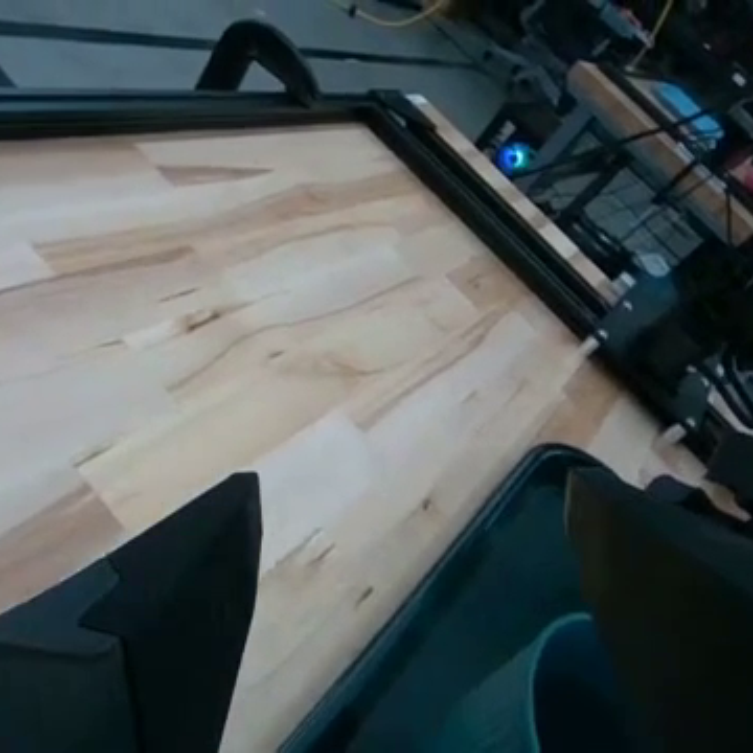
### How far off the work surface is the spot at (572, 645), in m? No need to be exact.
Approximately 0.10 meters.

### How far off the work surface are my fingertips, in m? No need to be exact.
Approximately 0.17 meters.

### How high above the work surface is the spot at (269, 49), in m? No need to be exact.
Approximately 0.03 meters.

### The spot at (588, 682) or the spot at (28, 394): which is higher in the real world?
The spot at (588, 682).

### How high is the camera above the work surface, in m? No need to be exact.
Approximately 0.25 meters.

